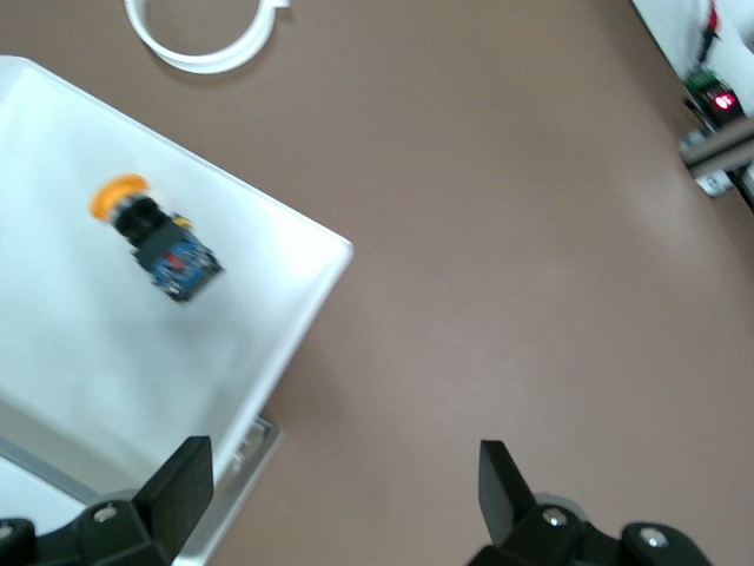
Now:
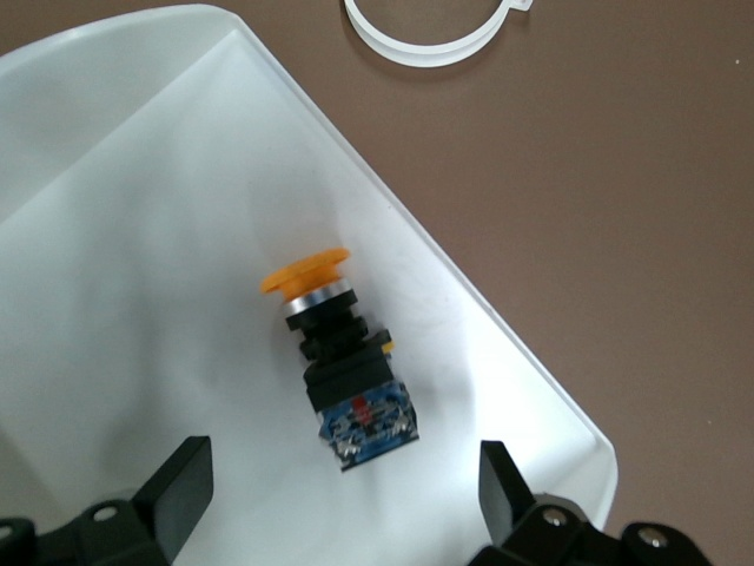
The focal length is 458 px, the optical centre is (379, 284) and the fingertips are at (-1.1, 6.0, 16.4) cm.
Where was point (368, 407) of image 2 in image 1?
[175, 257]
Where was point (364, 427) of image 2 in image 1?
[178, 270]
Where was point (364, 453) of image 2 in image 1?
[185, 287]
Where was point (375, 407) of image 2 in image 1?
[179, 255]
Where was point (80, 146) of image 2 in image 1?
out of view
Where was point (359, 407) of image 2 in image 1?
[169, 258]
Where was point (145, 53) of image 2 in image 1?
out of view
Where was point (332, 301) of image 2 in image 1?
[134, 204]
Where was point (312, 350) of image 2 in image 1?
[133, 237]
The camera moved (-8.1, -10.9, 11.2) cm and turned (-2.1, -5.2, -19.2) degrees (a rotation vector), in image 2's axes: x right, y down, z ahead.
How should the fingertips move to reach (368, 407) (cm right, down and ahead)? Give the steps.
Same point in image 1: (175, 257)
Lens distortion: small
With the camera's turn undone = (175, 257) rotated by (2.1, 5.2, 19.2) degrees = (243, 185)
Parallax in y = 185 - 407 = -222 px
Pixels from centre = 185 - 284 = -99 px
Depth = (focal length * move down - pixels from centre * move ahead) / parallax = (458 * (-10.9) - (-99) * 11.2) / (-222) = (-4992.2 - (-1108.8)) / (-222) = -3883.4 / (-222) = 17.5 cm
Right of the camera = (x - centre x) * depth / focal length = (368 - 379) * 17.5 / 458 = -0.4 cm
Down from the camera = (y - centre y) * depth / focal length = (407 - 284) * 17.5 / 458 = 4.7 cm
From the fingertips = (right, down, depth) - fingertips = (-0.4, 4.7, 17.5) - (-1.1, 6.0, 16.4) = (0.7, -1.3, 1.1) cm
Would the fingertips close on that exact spot? maybe
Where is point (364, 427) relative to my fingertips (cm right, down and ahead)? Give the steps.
Same point in image 1: (178, 270)
Lens distortion: small
With the camera's turn undone = (178, 270) rotated by (2.1, 5.2, 19.2) degrees = (242, 198)
Parallax in y = 198 - 427 = -229 px
Pixels from centre = 198 - 284 = -86 px
Depth = (focal length * move down - pixels from centre * move ahead) / parallax = (458 * (-10.9) - (-86) * 11.2) / (-229) = (-4992.2 - (-963.2)) / (-229) = -4029 / (-229) = 17.6 cm
Right of the camera = (x - centre x) * depth / focal length = (364 - 379) * 17.6 / 458 = -0.6 cm
Down from the camera = (y - centre y) * depth / focal length = (427 - 284) * 17.6 / 458 = 5.5 cm
From the fingertips = (right, down, depth) - fingertips = (-0.6, 5.5, 17.6) - (-1.1, 6.0, 16.4) = (0.5, -0.5, 1.2) cm
Would the fingertips close on that exact spot? maybe
